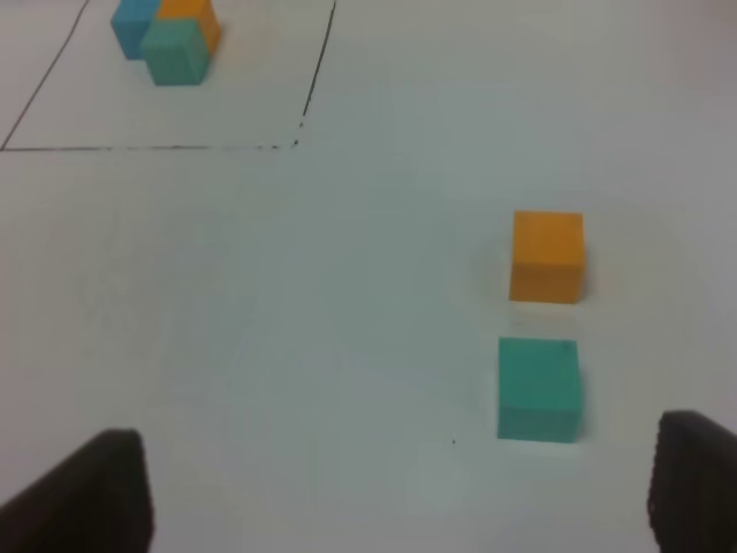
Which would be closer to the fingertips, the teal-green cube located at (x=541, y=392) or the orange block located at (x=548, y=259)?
the teal-green cube
